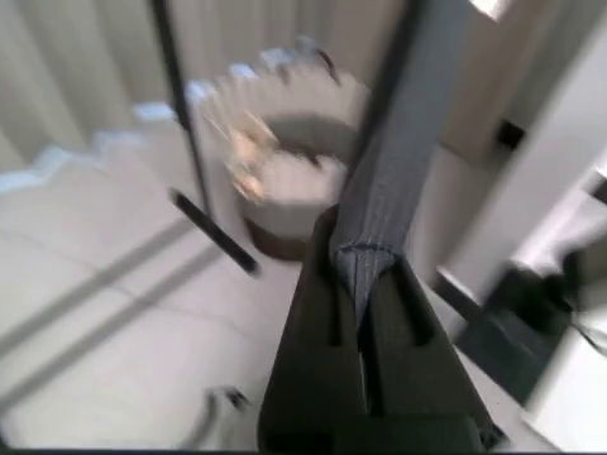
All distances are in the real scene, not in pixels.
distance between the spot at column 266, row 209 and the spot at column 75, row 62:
3 feet
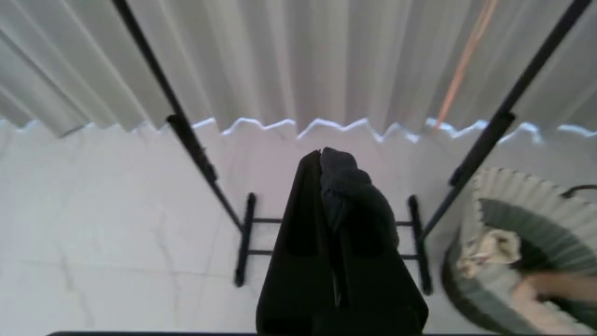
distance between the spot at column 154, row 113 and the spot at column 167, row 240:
2 feet
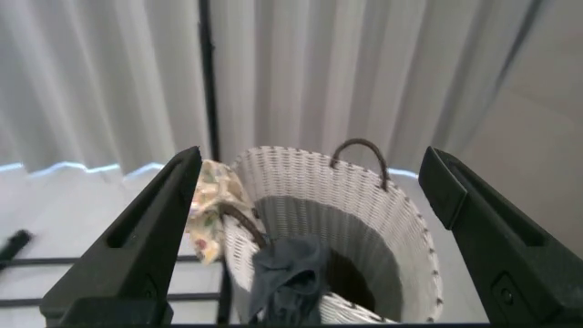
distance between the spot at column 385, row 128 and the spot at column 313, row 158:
2 feet
